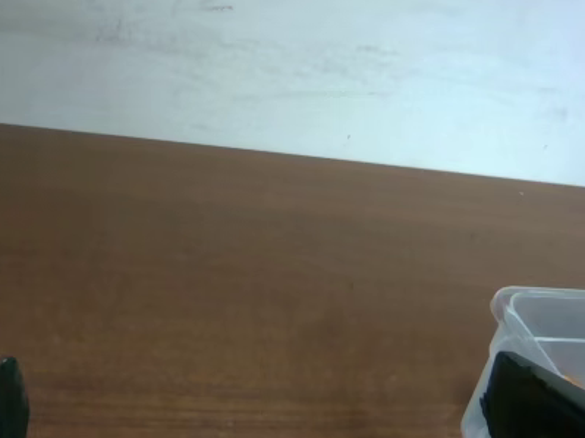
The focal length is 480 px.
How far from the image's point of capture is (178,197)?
0.492 meters

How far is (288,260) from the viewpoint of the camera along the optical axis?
0.427 m

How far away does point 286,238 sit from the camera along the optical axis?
458mm

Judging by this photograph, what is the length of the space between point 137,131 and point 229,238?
0.820ft

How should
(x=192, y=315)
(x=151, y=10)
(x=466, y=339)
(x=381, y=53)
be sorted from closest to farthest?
(x=192, y=315), (x=466, y=339), (x=151, y=10), (x=381, y=53)

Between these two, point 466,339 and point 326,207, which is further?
point 326,207

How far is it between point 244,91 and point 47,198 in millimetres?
265

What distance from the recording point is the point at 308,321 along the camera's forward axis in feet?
1.192

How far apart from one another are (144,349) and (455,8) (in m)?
0.502

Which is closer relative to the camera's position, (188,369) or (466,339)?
(188,369)

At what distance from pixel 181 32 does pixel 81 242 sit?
0.286 meters

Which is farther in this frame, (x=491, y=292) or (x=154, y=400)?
(x=491, y=292)

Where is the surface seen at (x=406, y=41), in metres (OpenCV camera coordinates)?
(0.135, -0.211, 0.572)

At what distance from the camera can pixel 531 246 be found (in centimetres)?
51.7

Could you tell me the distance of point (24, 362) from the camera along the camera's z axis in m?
0.286

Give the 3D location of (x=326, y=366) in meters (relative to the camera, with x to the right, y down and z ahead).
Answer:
(0.022, 0.101, 0.327)

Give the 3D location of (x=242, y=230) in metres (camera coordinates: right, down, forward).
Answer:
(-0.048, 0.011, 0.456)

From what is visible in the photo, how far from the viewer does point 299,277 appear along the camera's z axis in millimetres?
407

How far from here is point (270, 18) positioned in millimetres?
548

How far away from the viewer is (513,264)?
1.583 ft

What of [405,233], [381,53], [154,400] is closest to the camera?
[154,400]

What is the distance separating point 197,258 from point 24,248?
14.3 cm

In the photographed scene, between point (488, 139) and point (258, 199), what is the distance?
1.090ft
